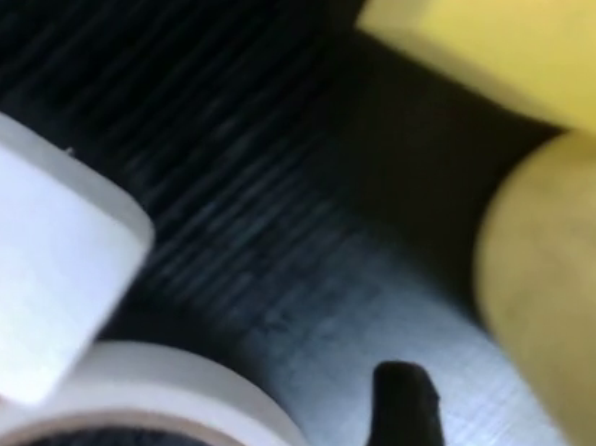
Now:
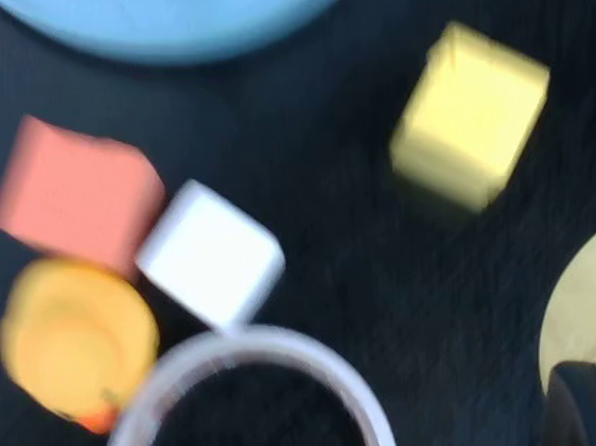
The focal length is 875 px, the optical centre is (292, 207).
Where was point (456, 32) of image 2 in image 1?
out of view
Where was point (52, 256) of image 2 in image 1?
out of view
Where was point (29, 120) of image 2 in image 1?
out of view
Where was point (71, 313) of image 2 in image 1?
out of view
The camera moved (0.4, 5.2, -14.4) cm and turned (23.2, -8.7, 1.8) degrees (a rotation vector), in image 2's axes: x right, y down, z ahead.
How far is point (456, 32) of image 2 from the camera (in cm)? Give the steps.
Match in image 1: out of view, so can't triangulate
Estimated depth ≈ 33.5 cm
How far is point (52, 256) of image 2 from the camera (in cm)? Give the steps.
Match in image 1: out of view, so can't triangulate
Estimated depth ≈ 31.2 cm
